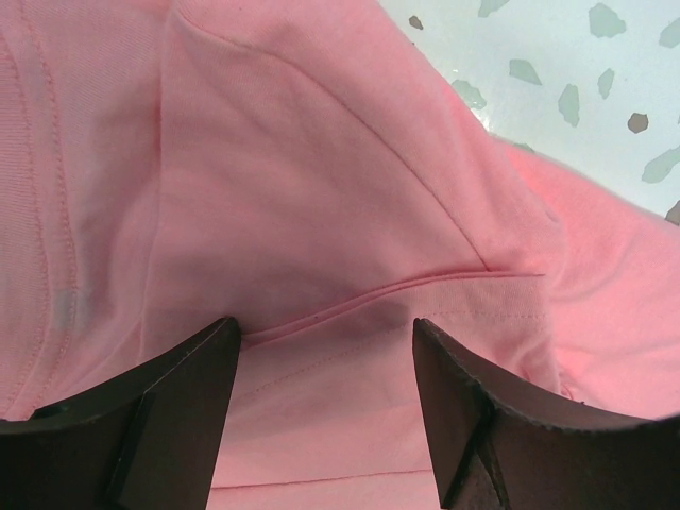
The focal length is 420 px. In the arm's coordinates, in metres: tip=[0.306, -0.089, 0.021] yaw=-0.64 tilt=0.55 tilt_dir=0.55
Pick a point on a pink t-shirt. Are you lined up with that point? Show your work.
Pink t-shirt: pixel (320, 159)
Where the gripper would land: (321, 320)
Error right in the image ~ 0.001 m
Error up in the image ~ 0.058 m
Image right, in the arm's axes = (cos(yaw), sin(yaw)) = (cos(-0.64), sin(-0.64)) = (0.802, -0.597)
Image up, in the arm's axes = (-sin(yaw), cos(yaw)) = (0.597, 0.802)
Move = error right * image right + error up * image up = 0.001 * (0.802, -0.597) + 0.058 * (0.597, 0.802) = (0.035, 0.046) m
Target = tip + move = (0.306, -0.089) + (0.035, 0.046) = (0.341, -0.043) m
Length of the move = sqrt(0.035**2 + 0.046**2) = 0.058 m
Lined up (within 0.02 m)? 0.058 >= 0.02, so no
